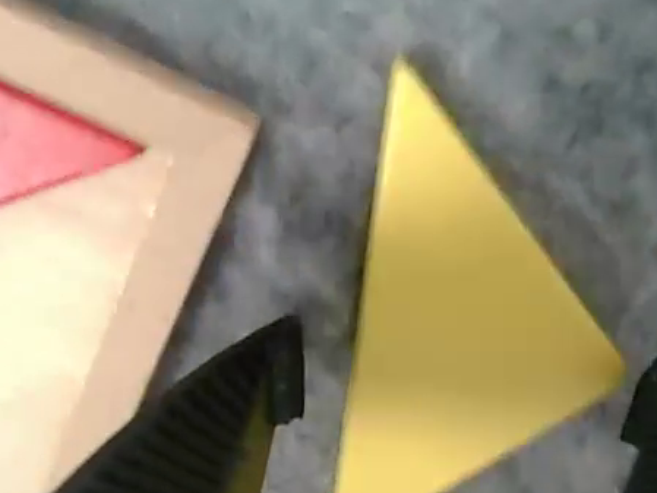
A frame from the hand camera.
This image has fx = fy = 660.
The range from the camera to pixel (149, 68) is 3.9 in.
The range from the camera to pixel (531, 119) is 4.1 in.
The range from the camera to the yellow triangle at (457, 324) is 4.2 in.
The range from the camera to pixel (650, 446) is 3.6 in.
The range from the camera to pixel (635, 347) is 4.7 in.
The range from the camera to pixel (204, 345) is 4.7 in.
